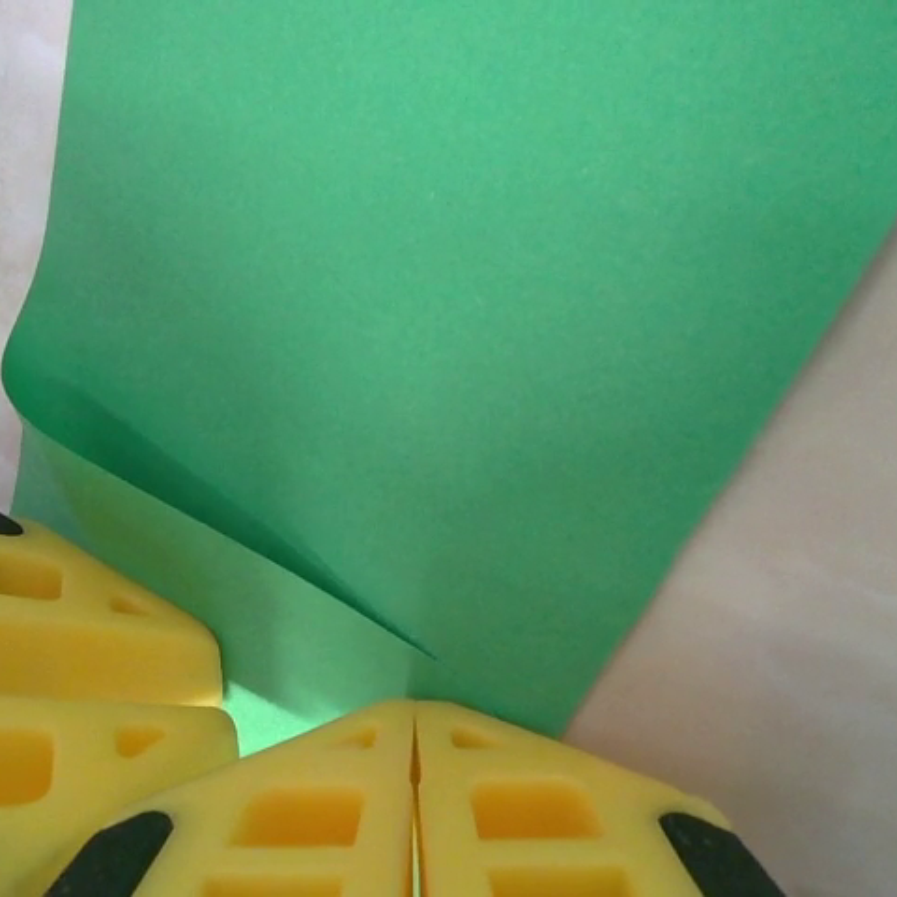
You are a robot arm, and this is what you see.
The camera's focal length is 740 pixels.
the green sheet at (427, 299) forward offset from the fingertips along the approach axis: 0.6 centimeters
up/down move to align with the green sheet (tool frame): Up by 5.4 centimeters
